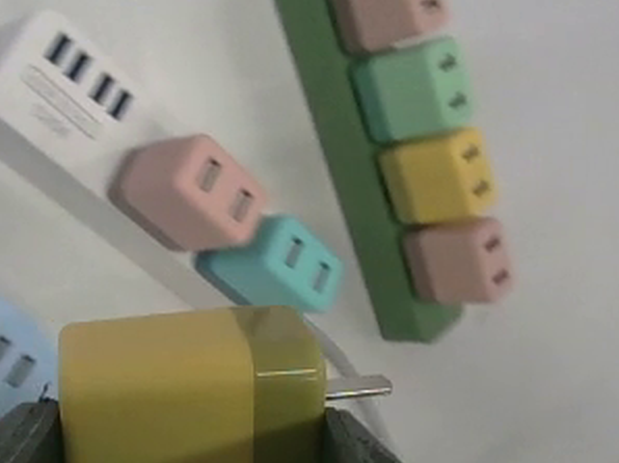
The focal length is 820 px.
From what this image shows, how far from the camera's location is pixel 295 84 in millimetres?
426

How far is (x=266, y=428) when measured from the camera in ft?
0.439

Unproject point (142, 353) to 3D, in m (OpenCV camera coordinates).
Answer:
(-0.027, 0.020, 0.131)

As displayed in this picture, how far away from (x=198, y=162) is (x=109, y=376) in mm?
164

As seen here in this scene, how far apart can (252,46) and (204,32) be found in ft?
0.097

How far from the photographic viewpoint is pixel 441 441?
0.508 metres

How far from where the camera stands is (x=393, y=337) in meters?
0.465

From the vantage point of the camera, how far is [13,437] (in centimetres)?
11.4

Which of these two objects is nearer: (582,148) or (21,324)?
(21,324)

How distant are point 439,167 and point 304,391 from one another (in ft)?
0.908

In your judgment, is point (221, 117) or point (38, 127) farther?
point (221, 117)

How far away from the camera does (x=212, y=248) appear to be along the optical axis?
1.007ft

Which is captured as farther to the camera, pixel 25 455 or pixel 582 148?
pixel 582 148

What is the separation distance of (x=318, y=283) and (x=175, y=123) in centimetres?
8.7

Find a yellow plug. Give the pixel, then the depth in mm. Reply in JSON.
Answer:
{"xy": [179, 416], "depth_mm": 130}

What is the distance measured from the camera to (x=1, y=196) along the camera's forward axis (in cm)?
30.8

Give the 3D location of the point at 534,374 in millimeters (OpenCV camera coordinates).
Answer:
(159, 103, 588)

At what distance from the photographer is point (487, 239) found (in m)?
0.416
